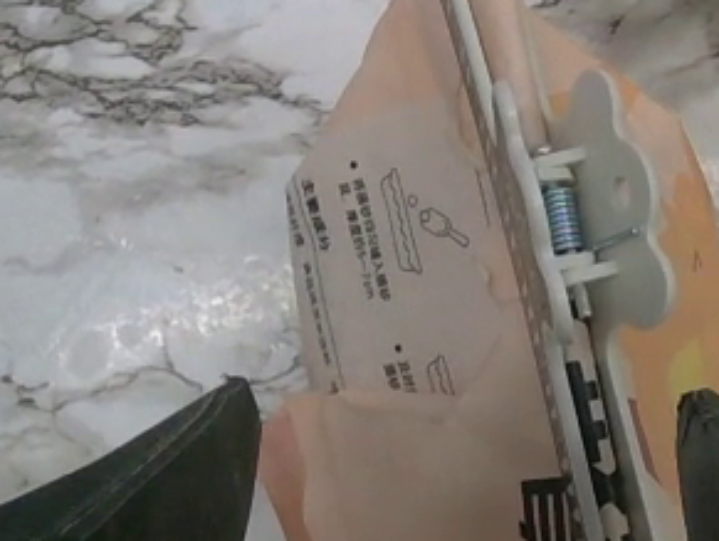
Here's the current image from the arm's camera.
Judge whether the spot at pixel (517, 13) lies more than 40 cm away from the camera.
Options: No | Yes

No

Let me know the depth of the spot at pixel (389, 443).
Options: 8 cm | 5 cm | 21 cm | 13 cm

21 cm

What depth does the camera see the spot at pixel (258, 95) at?
Options: 34 cm | 64 cm

34 cm

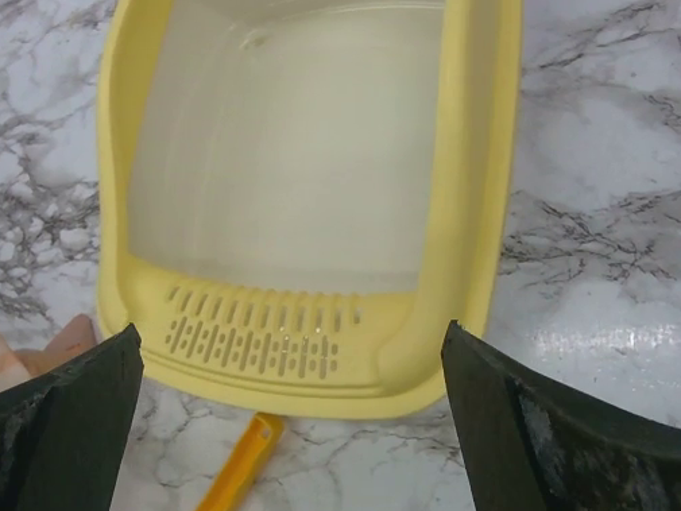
Judge whether the spot at pixel (565, 135) lies more than 79 cm away from the camera.
Options: Yes | No

No

Let me know the depth of the spot at pixel (522, 429).
Options: 14 cm | 7 cm | 9 cm

9 cm

What depth does the camera see the spot at pixel (475, 492) at?
Options: 12 cm | 27 cm

12 cm

